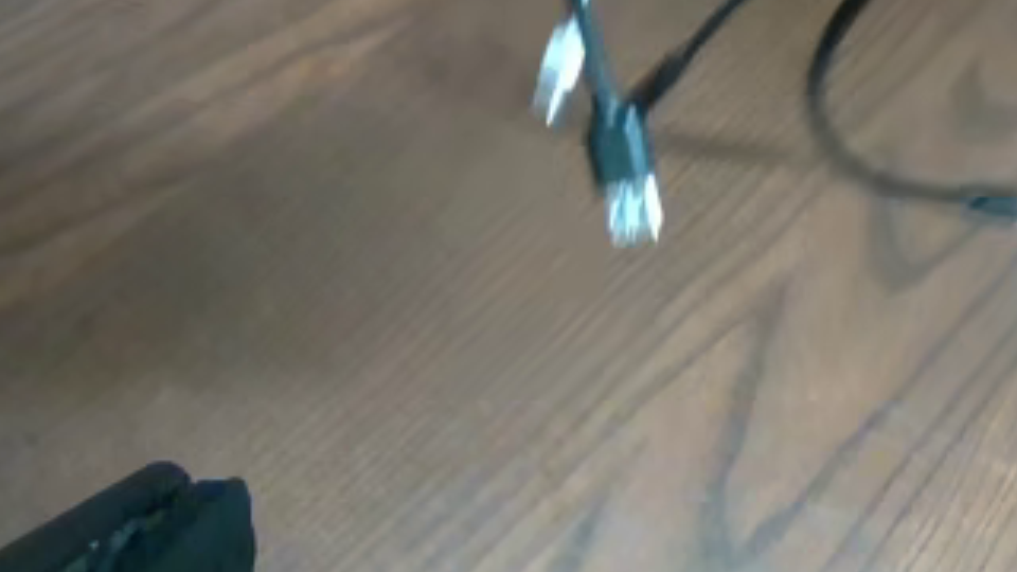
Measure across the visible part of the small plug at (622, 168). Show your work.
Actual span ≈ 5.5 cm
Edge pixels: (610, 112), (639, 243)
Apparent span = √((639 − 610)² + (243 − 112)²) = 134 px
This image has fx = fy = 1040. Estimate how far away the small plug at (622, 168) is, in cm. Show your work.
Depth = focal length × actual span / apparent span = 1040 × 5.5 / 134 = 42.7 cm
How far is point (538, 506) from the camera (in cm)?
35.4
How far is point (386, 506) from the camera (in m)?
0.34
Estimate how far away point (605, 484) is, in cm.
36.4
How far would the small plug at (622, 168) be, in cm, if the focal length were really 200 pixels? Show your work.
Depth = focal length × actual span / apparent span = 200 × 5.5 / 134 = 8.2 cm
